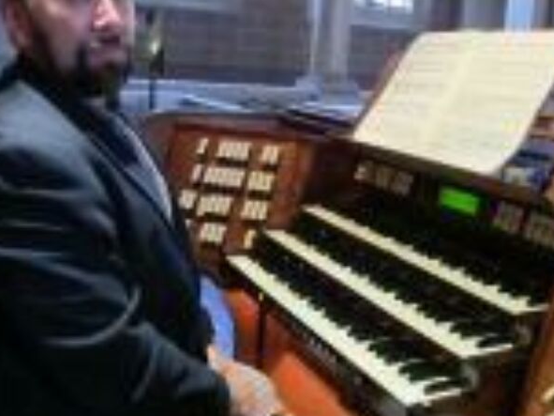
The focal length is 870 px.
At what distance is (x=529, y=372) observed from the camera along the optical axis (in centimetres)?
173

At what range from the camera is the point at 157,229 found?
1.34 metres

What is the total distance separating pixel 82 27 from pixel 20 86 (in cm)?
13

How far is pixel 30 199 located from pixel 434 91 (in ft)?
4.16

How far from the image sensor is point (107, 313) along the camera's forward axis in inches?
48.7

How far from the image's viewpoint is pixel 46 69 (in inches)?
53.5

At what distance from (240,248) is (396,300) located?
2.48ft

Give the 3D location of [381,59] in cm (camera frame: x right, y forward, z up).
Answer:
(126, 1051, 180)

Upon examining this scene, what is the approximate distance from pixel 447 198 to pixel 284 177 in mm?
655

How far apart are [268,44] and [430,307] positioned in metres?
8.10

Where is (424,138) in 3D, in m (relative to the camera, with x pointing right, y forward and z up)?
(0.36, 2.11, 0.17)

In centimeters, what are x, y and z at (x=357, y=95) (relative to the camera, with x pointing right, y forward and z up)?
(65, 702, 91)

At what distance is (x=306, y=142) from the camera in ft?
8.74

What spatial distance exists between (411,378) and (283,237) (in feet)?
2.82

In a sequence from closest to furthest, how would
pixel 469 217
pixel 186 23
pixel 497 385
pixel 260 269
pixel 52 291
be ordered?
pixel 52 291 < pixel 497 385 < pixel 469 217 < pixel 260 269 < pixel 186 23

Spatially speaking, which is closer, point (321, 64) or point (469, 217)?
point (469, 217)

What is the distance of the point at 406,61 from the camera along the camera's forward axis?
7.90 ft

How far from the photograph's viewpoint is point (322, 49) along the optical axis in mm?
6818

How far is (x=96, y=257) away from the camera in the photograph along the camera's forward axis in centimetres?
123

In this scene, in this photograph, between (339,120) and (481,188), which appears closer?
(481,188)

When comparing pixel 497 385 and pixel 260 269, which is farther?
pixel 260 269

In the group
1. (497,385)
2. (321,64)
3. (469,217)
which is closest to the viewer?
(497,385)

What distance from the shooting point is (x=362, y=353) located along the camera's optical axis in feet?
6.36
